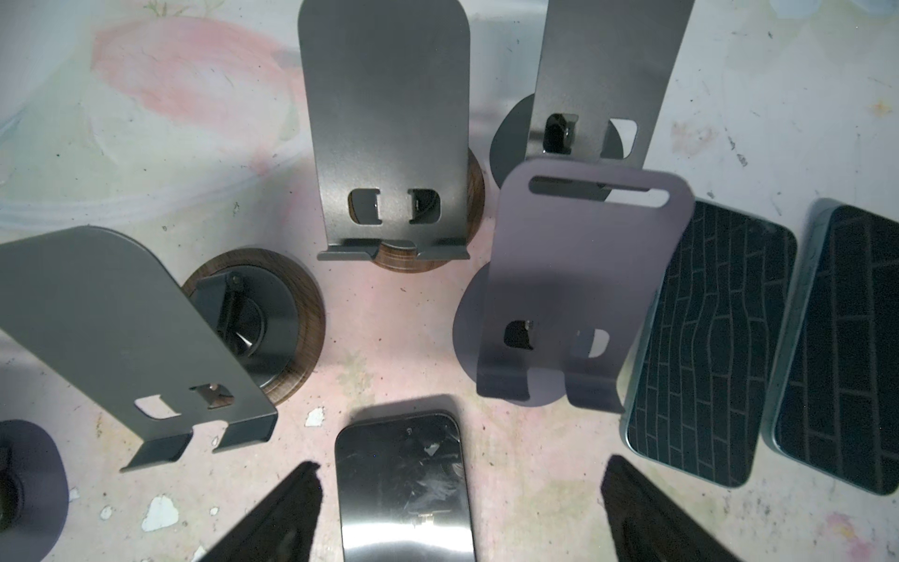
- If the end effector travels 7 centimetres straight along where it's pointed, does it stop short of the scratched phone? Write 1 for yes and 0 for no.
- 0
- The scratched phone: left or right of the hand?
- left
